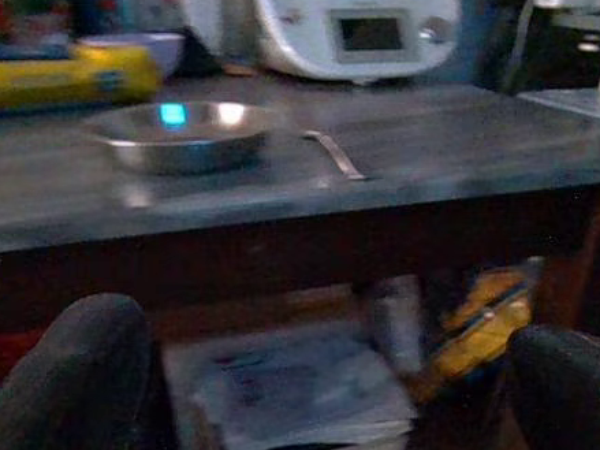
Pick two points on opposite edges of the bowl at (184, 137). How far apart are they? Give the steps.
Actual size ≈ 12.6 cm
Edge pixels: (99, 142), (267, 134)
Size in the image = √((267 - 99)² + (142 - 134)²) = 168 px
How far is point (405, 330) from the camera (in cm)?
95.9
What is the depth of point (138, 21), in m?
0.87
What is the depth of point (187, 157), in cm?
40.9
